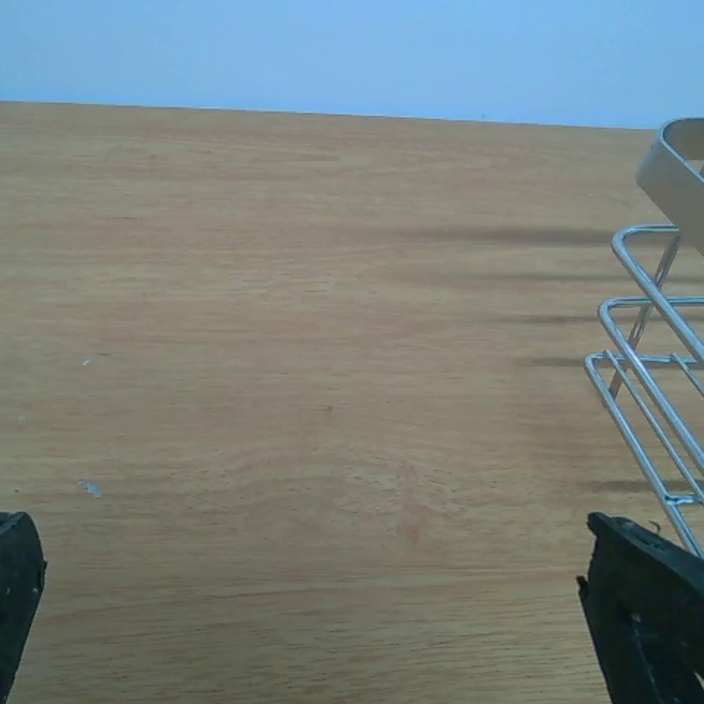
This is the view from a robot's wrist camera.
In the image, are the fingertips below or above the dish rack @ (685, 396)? Below.
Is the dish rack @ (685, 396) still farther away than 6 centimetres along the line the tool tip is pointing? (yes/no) Yes.
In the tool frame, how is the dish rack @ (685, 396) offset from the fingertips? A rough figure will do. 16 centimetres right, 6 centimetres down, 15 centimetres forward.
